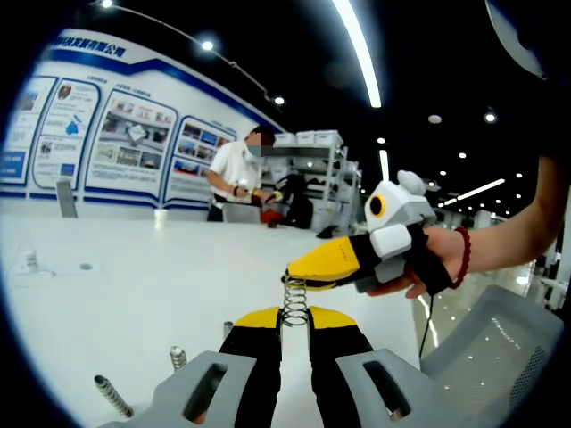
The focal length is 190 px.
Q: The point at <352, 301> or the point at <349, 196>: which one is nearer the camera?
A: point at <352, 301>
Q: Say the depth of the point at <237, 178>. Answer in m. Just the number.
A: 1.50
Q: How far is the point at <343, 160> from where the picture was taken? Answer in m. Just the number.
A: 2.71
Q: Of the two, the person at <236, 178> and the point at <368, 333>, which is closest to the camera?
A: point at <368, 333>
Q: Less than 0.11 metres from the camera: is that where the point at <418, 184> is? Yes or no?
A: no
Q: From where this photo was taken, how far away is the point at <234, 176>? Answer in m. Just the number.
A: 1.48
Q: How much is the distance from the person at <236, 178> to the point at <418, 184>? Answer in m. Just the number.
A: 1.47
